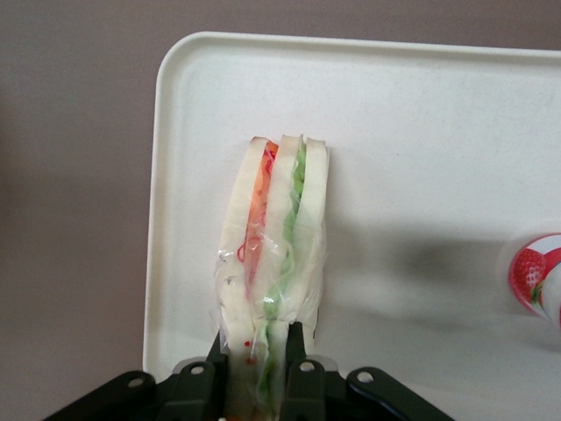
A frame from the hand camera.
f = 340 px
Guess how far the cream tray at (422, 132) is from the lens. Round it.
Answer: 20 cm
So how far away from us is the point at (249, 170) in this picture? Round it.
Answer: 19 cm
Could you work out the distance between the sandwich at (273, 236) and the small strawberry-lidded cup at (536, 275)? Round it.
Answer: 13 cm
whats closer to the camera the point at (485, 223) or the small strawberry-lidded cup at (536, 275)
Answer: the small strawberry-lidded cup at (536, 275)
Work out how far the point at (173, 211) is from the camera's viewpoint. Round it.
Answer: 24 cm
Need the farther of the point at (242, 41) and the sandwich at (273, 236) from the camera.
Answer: the point at (242, 41)
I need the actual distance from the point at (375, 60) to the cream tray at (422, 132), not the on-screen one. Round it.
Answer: 5 cm
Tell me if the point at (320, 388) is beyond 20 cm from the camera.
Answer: no
